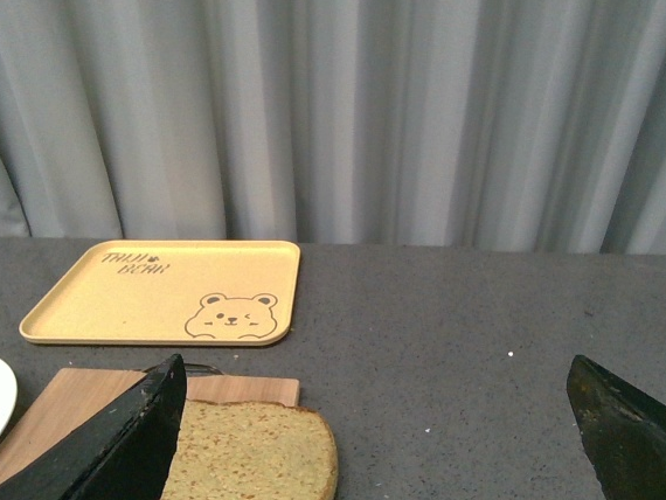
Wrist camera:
Of the spot at (587,134) and the spot at (652,32), the one sitting further away is the spot at (587,134).
Comparing how far the spot at (659,439) and the spot at (236,19) are from the camera, the nearer is the spot at (659,439).
In camera coordinates, the spot at (484,118) has a depth of 658 mm.
